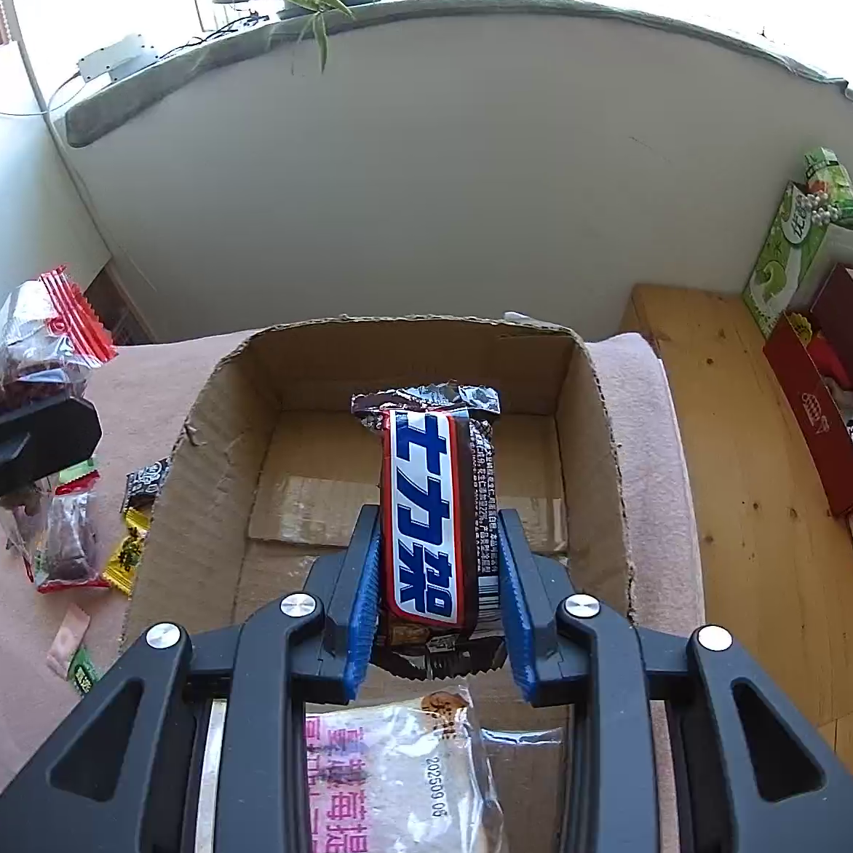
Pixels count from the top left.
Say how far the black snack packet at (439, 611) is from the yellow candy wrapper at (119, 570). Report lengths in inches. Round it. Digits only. 8
